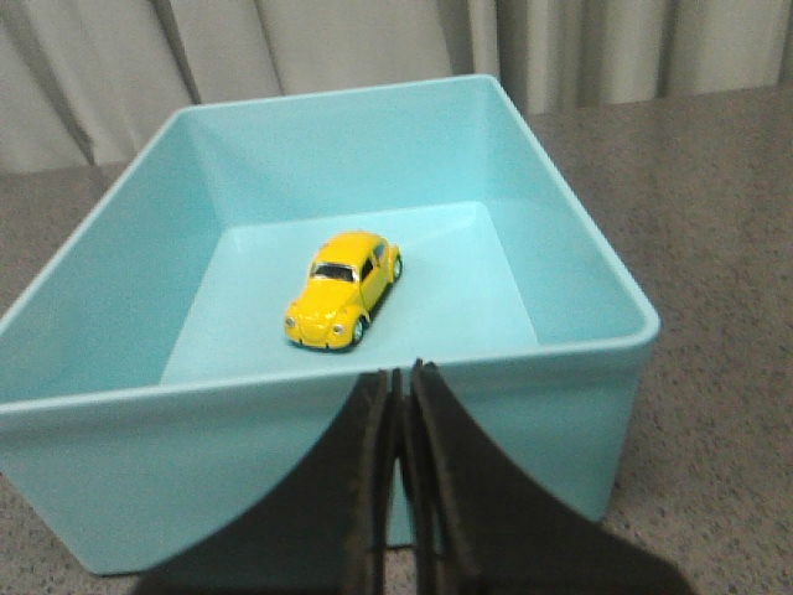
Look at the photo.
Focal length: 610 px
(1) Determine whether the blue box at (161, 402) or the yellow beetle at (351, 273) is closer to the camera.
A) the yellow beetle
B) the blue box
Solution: B
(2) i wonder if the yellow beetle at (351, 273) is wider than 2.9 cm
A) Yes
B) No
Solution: A
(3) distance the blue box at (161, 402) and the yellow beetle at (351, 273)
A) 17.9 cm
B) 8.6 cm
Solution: A
